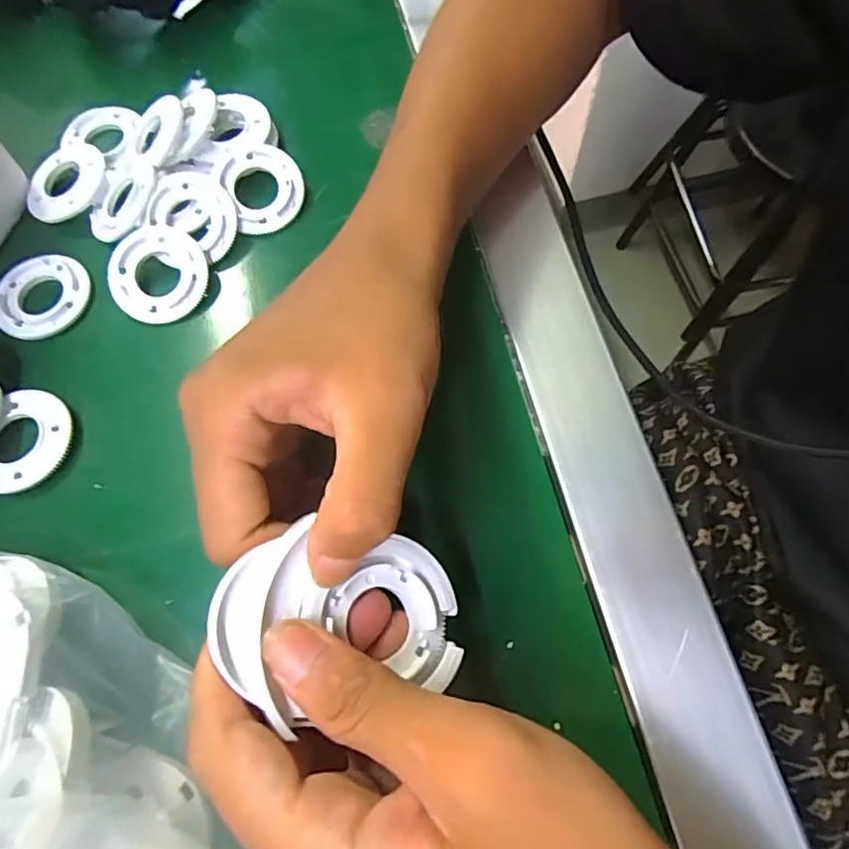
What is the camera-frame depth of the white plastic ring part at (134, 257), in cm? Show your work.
Edges: (107, 275), (209, 275)
Real span across the view: about 4.6 cm
Span in the image = 209 - 107 = 102 px
Focal length: about 560 px
Depth = focal length * real span / span in the image = 560 * 4.6 / 102 = 25.3 cm
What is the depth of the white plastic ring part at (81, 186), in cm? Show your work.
Edges: (67, 145), (67, 220)
Real span across the view: about 3.6 cm
Span in the image = 220 - 145 = 75 px
Depth = focal length * real span / span in the image = 560 * 3.6 / 75 = 26.9 cm
